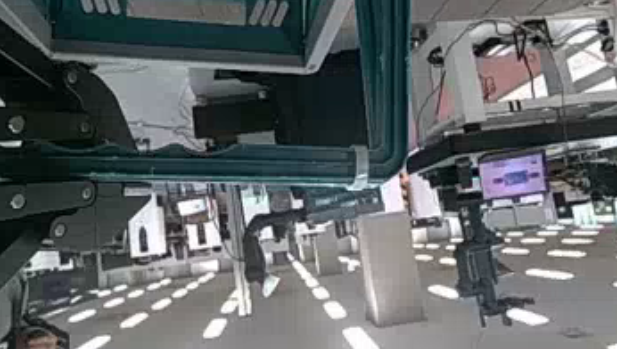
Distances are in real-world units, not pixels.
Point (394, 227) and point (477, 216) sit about 383.4 cm from each other.
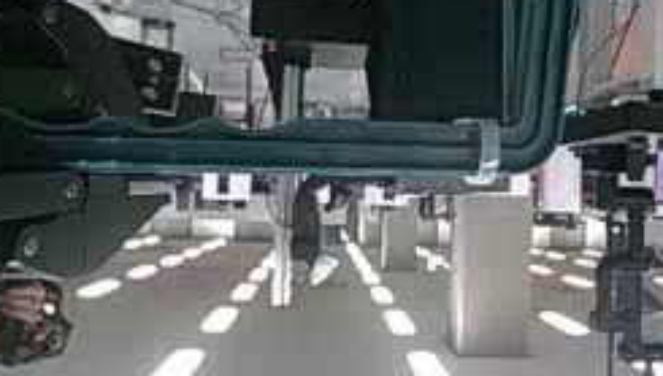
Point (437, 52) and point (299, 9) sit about 67.8 cm from each other.
